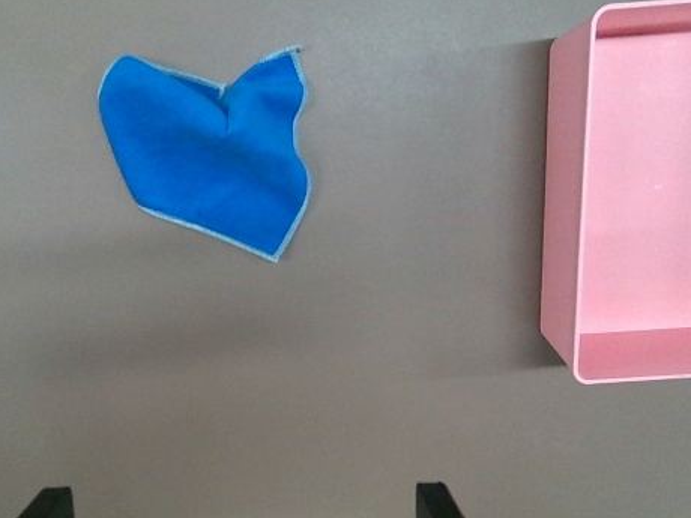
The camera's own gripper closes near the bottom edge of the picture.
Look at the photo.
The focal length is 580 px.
how much sideways and how much vertical for the gripper to target the blue cloth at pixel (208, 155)
Measure in cm.
6.0 centimeters left and 13.4 centimeters up, then it's aligned.

With 70 centimeters more along my pointing direction, would I still be short of the blue cloth?
no

